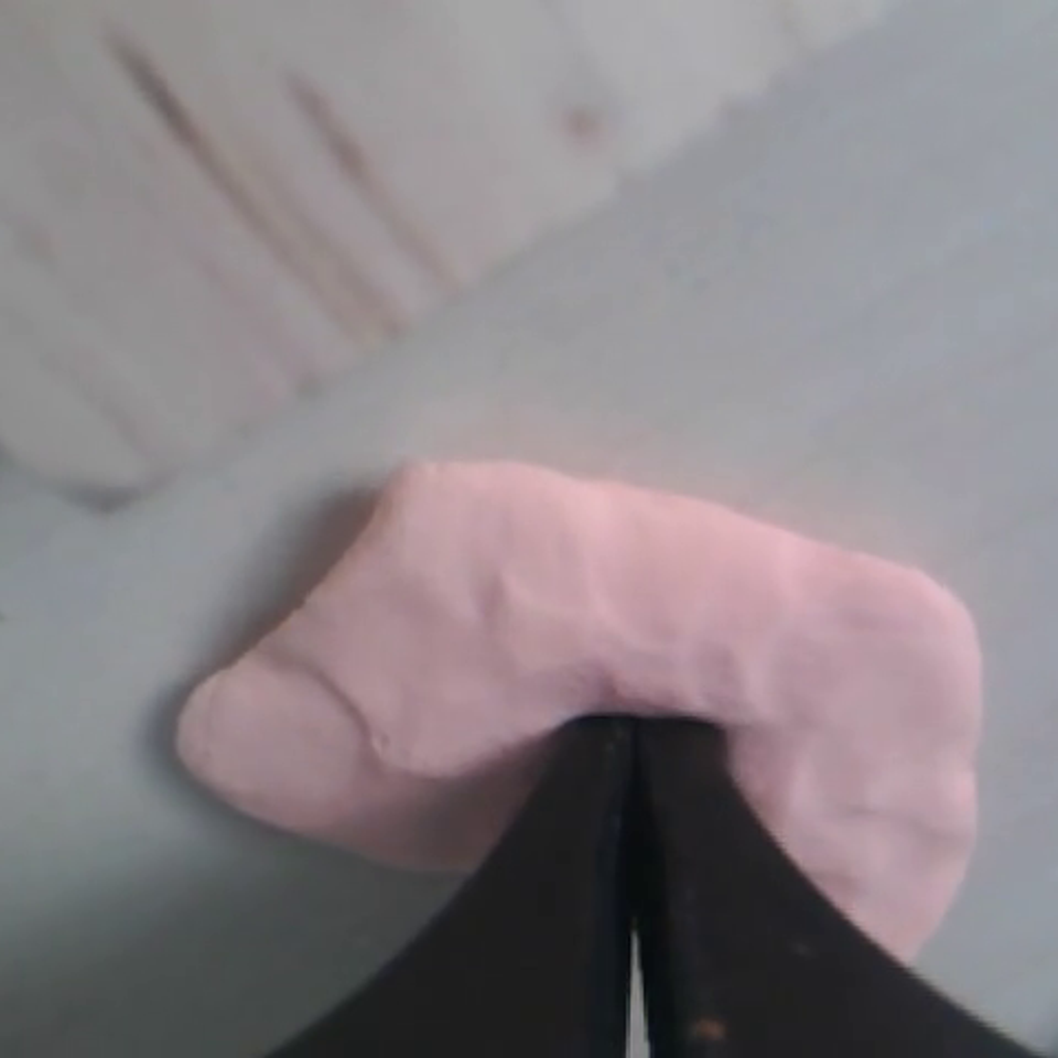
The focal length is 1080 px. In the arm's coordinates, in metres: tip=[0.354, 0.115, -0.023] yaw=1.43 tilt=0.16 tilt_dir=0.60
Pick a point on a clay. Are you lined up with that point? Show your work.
Clay: at (510, 600)
Going straight down, the gripper lands at: (636, 792)
Offset right in the picture ≈ -0.014 m
Offset up in the picture ≈ 0.031 m
Picture right, in the arm's axes = (cos(yaw), sin(yaw)) = (cos(1.43), sin(1.43)) = (0.140, 0.990)
Picture up, in the arm's axes = (-sin(yaw), cos(yaw)) = (-0.990, 0.140)
Move = offset right · picture right + offset up · picture up = -0.014 · (0.140, 0.990) + 0.031 · (-0.990, 0.140) = (-0.033, -0.010) m
Goal = tip + move = (0.354, 0.115) + (-0.033, -0.010) = (0.321, 0.105) m
Distance to move = √((-0.033)² + (-0.010)²) = 0.034 m
Lined up (within 0.02 m)? 0.034 ≥ 0.02, so no
